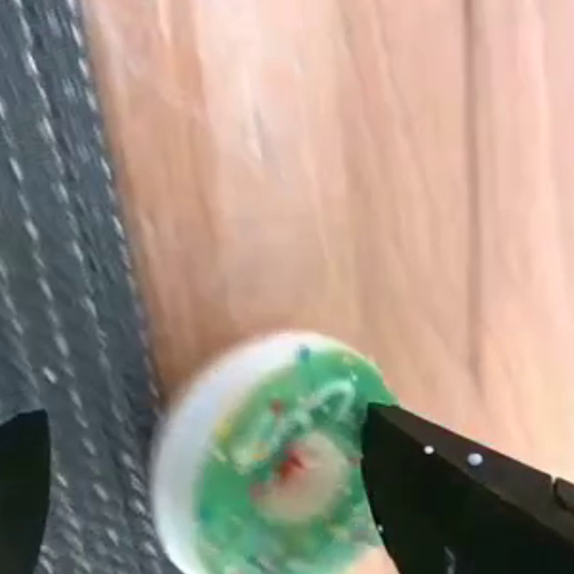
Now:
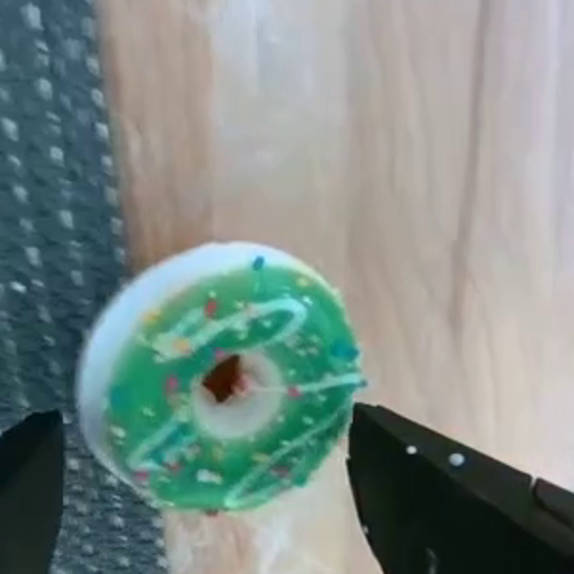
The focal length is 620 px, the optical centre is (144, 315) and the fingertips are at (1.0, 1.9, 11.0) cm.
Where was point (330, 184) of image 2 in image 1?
[337, 247]
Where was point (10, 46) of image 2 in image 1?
[27, 159]
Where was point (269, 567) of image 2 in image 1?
out of view
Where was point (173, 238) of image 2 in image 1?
[193, 315]
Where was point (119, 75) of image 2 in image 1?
[129, 174]
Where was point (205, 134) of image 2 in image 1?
[214, 217]
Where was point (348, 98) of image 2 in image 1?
[346, 170]
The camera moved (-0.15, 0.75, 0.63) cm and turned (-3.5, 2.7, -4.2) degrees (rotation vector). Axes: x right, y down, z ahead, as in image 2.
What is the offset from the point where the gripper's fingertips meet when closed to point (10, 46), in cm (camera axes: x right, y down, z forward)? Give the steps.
In image 1: (27, 159)
Lens distortion: small
Without the rotation = (27, 159) rotated by (3.5, -2.7, 4.2) degrees = (8, 107)
Shift in y = 107 - 46 = 61 px
Pixels from centre = 107 - 315 = -208 px
Depth = (focal length · move down - pixels from centre · move ahead) / shift = (620 · 0.75 - (-208) · 0.63) / 61 = (465 - (-131.04)) / 61 = 596.04 / 61 = 9.8 cm
Right of the camera = (x - centre x) · depth / focal length = (10 - 144) · 9.8 / 620 = -2.1 cm
Down from the camera = (y - centre y) · depth / focal length = (46 - 315) · 9.8 / 620 = -4.3 cm
From the fingertips = (right, down, depth) - fingertips = (-2.1, -4.3, 9.8) - (1.0, 1.9, 11.0) = (-3.1, -6.2, -1.2) cm
Between the fingers? no
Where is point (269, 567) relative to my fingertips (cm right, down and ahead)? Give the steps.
In image 1: out of view, so can't triangulate
Depth by eye ≈ 15.0 cm
Right of the camera = (x - centre x) · depth / focal length = (269 - 144) · 15.0 / 620 = 3.0 cm
Down from the camera = (y - centre y) · depth / focal length = (567 - 315) · 15.0 / 620 = 6.1 cm
From the fingertips = (right, down, depth) - fingertips = (3.0, 6.1, 15.0) - (1.0, 1.9, 11.0) = (2.0, 4.2, 4.0) cm
Between the fingers? no
